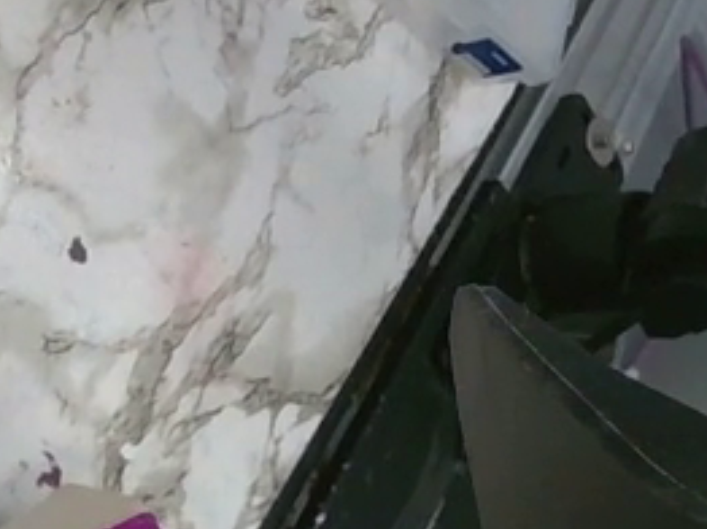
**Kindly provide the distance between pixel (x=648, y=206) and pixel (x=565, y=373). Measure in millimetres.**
418 millimetres

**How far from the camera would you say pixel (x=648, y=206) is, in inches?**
20.1 inches

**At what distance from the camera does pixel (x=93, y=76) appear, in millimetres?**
379 millimetres

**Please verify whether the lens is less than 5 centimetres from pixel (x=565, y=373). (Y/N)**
N

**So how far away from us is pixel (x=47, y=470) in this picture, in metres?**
0.364 metres

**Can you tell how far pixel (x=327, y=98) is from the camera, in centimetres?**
47.3 centimetres

